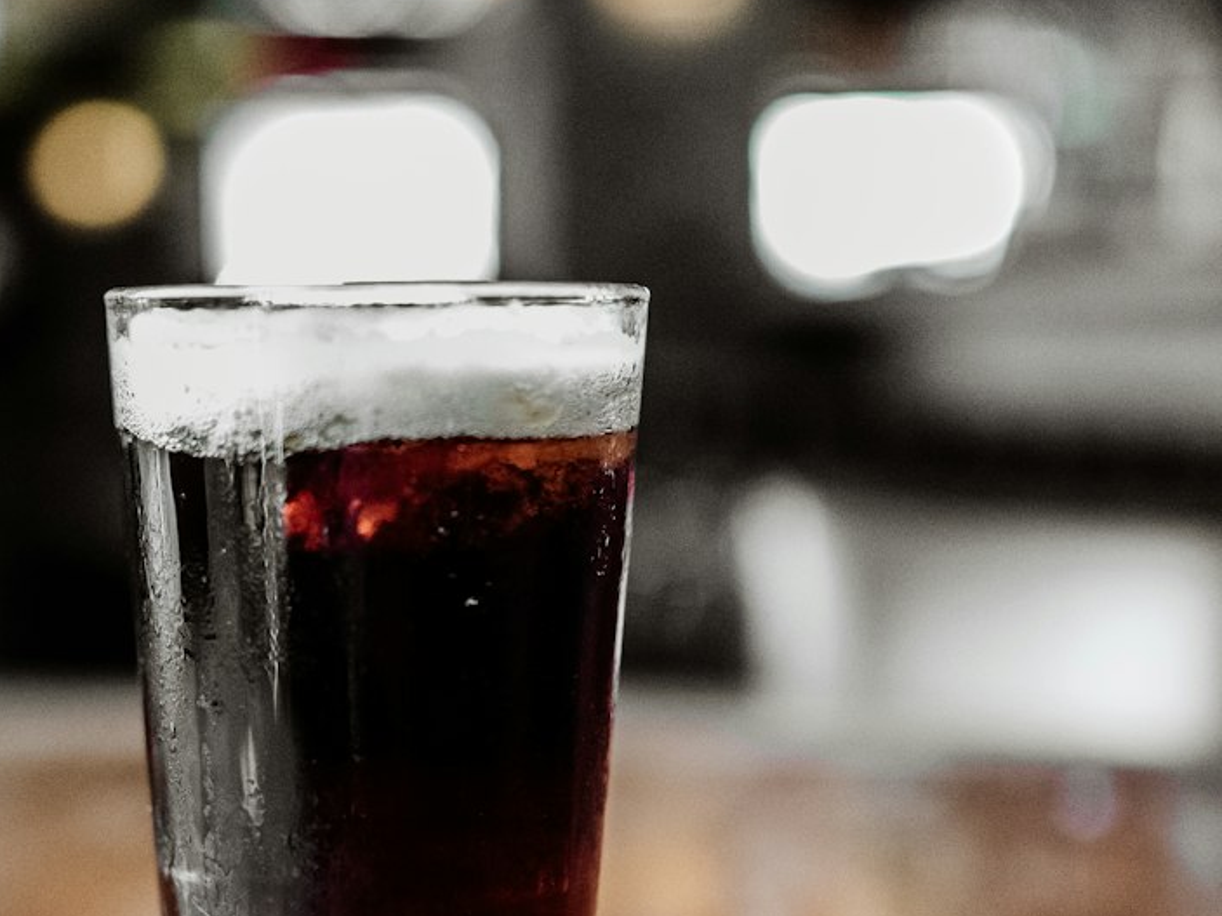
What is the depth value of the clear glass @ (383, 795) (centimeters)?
44

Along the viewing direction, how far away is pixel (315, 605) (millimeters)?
437

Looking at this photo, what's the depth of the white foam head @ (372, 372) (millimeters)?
430

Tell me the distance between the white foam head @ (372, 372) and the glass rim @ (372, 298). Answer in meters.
0.01

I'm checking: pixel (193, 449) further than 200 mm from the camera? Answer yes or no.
Yes

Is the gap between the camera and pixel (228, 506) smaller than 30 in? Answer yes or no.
Yes

